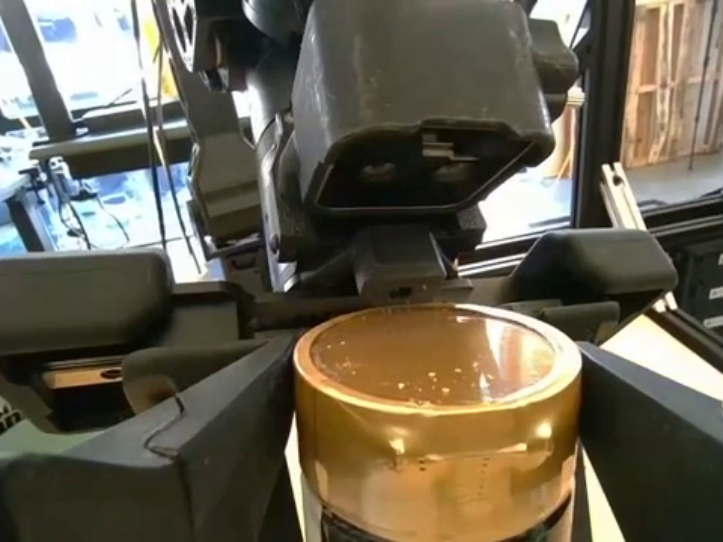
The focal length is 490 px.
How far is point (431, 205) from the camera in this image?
120 mm

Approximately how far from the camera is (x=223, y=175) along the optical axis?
0.421 m

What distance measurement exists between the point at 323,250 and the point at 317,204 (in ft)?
0.066

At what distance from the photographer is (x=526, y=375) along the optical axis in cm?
8.8

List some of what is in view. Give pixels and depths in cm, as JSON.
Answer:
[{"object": "gold lid", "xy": [436, 362], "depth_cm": 8.8}]

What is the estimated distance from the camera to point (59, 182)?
933 mm

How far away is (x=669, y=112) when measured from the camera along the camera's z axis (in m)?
3.117

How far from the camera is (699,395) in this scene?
0.246 ft

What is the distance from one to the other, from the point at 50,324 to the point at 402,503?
7.6 centimetres

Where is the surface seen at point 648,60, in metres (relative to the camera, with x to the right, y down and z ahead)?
(1.822, -1.336, 2.993)

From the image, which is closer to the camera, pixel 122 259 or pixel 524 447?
pixel 524 447

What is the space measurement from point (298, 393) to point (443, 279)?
0.184 feet

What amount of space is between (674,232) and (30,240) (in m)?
2.073

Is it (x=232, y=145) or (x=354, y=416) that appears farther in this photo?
(x=232, y=145)

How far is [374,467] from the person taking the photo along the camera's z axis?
0.247 feet

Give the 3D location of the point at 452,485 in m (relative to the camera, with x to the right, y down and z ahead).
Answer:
(0.014, 0.033, 0.073)

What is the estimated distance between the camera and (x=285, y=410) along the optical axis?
95 mm

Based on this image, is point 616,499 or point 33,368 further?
point 33,368
